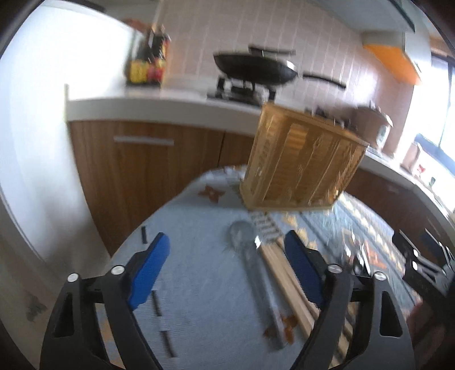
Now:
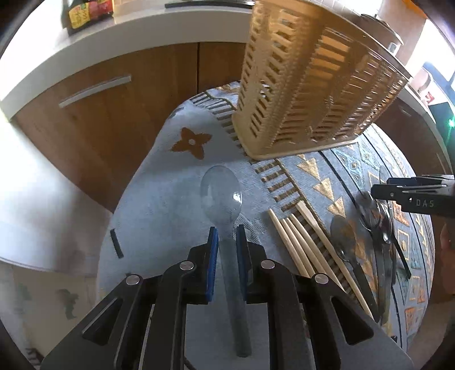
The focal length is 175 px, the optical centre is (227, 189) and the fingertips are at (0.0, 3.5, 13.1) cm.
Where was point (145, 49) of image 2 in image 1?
[189, 126]
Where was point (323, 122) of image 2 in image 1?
[298, 187]
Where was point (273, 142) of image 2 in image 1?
[263, 199]
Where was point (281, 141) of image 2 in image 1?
[269, 199]
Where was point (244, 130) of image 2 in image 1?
[246, 191]
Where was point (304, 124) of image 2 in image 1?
[284, 188]
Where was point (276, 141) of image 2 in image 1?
[265, 198]
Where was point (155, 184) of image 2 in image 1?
[182, 210]
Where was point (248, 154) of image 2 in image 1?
[247, 206]
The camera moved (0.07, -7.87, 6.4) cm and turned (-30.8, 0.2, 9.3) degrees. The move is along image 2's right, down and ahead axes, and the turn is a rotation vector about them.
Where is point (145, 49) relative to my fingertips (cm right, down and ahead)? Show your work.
Match in image 1: (189, 126)
Lens distortion: too large to triangulate
Estimated depth ≈ 16.1 cm
Right of the camera ≈ -11.2 cm
Down from the camera ≈ -18.9 cm
Offset = (right, down, depth) - fingertips = (-11.2, -18.9, 16.1) - (0.0, 3.5, 13.1) = (-11.2, -22.4, 3.0) cm
Would closing now pinch that exact spot? no
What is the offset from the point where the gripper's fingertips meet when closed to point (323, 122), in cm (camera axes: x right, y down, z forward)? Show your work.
Match in image 1: (298, 187)
Lens distortion: too large to triangulate
Estimated depth ≈ 13.9 cm
Right of the camera ≈ 9.1 cm
Down from the camera ≈ -6.3 cm
Offset = (right, down, depth) - fingertips = (9.1, -6.3, 13.9) - (0.0, 3.5, 13.1) = (9.1, -9.8, 0.8) cm
Would closing now pinch that exact spot? no
